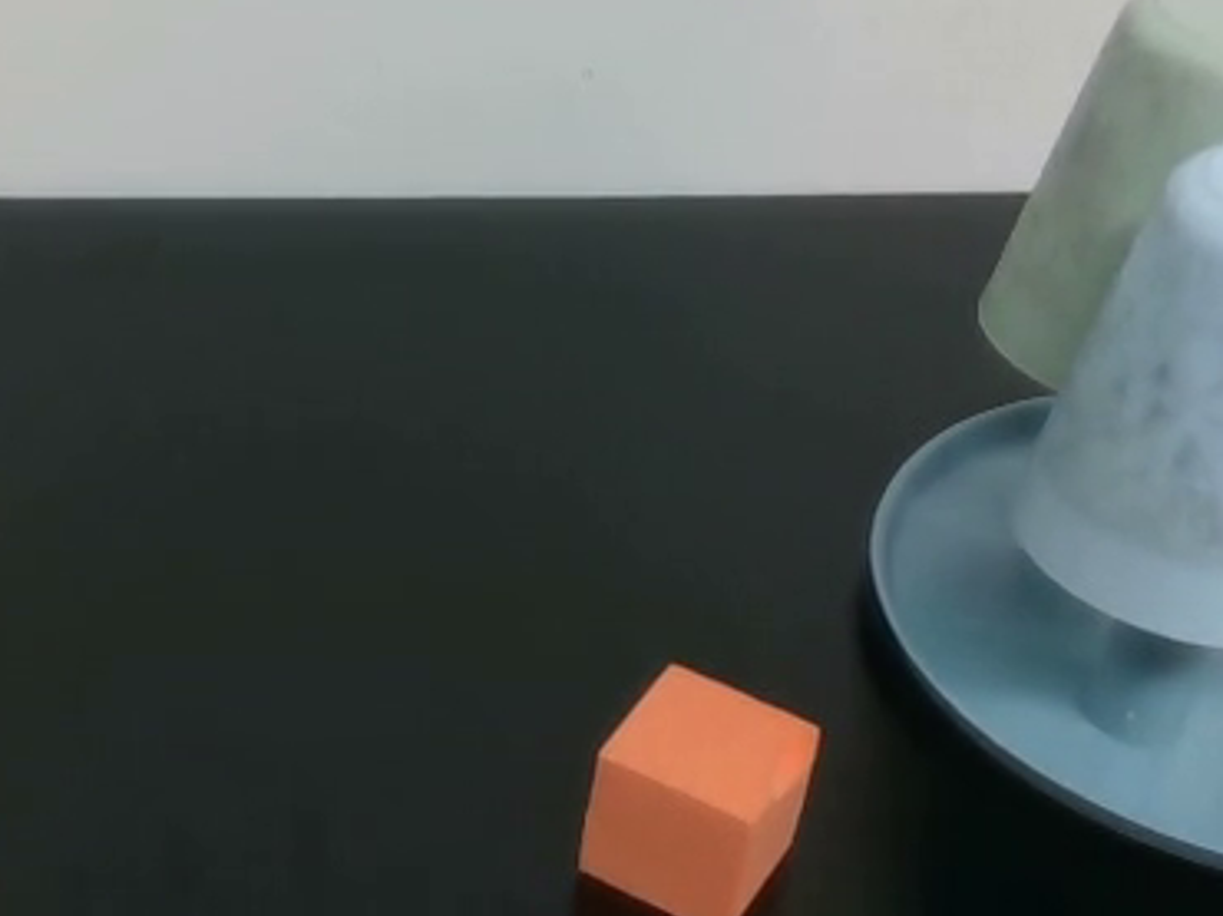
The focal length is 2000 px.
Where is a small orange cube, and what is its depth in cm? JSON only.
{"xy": [705, 795], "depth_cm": 42.4}
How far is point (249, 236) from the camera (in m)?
0.68
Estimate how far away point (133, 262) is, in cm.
65.9
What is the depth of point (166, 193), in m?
0.70
